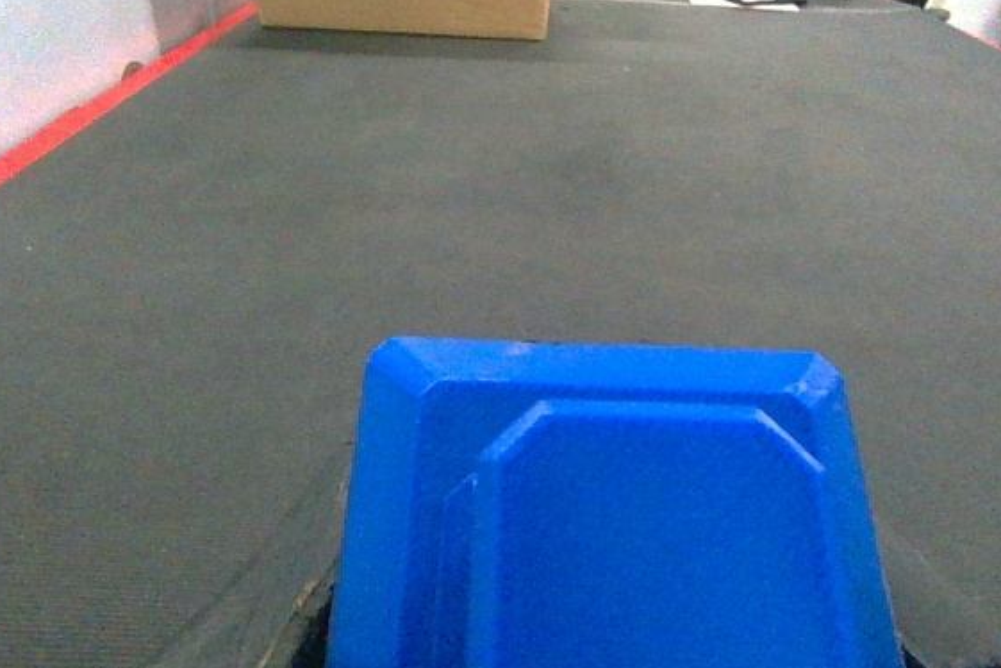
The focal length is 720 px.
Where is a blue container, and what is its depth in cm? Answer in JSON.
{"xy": [573, 511], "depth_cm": 6.1}
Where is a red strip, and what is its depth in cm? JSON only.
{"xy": [57, 131], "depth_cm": 78.9}
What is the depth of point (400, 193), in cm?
65.7
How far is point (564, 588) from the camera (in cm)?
6.0
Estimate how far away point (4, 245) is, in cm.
56.2
